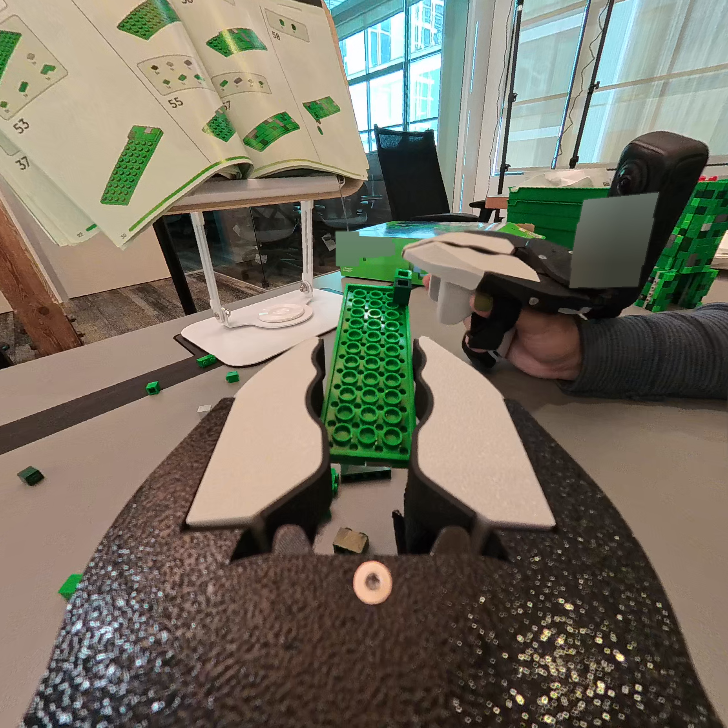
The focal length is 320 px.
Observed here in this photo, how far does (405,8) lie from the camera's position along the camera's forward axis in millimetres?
3860

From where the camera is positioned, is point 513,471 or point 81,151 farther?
point 81,151

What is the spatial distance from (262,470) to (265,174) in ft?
1.11

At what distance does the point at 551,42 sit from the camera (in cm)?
319.7

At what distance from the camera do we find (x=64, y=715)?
0.134 ft

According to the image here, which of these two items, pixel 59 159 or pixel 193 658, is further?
pixel 59 159

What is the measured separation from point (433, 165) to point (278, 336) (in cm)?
146.9

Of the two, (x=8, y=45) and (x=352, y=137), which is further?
(x=352, y=137)

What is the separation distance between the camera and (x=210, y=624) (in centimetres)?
4.5

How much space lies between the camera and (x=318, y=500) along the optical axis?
0.07 m

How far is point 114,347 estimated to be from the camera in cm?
39.1

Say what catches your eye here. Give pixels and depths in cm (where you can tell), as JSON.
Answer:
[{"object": "green box", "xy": [383, 250]}, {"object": "long green studded plate", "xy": [369, 377], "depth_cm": 12.1}, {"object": "white stand", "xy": [257, 332], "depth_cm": 40.2}, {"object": "open instruction book", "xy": [176, 88], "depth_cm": 24.4}, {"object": "built green block model", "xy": [697, 250], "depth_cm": 36.3}, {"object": "small green brick", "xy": [402, 285], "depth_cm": 15.1}]

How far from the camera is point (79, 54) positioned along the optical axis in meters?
0.22

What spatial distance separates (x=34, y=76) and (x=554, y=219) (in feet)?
2.51

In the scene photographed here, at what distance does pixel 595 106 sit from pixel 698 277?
13.796 feet

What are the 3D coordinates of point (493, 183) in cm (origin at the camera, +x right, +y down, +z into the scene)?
(167.4, -234.6, 406.3)

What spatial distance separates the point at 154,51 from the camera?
24.0 centimetres

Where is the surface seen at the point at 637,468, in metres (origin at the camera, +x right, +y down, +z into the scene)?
(0.174, 0.066, 0.199)
